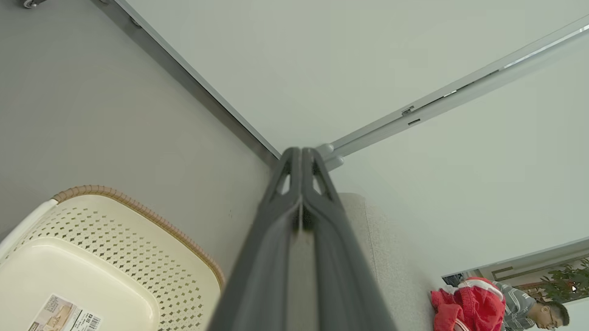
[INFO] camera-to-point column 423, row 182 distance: 39.8 inches.
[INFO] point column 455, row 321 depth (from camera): 22.2 inches.
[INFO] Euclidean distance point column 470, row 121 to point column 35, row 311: 39.3 inches.
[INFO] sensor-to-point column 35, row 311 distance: 15.5 inches.
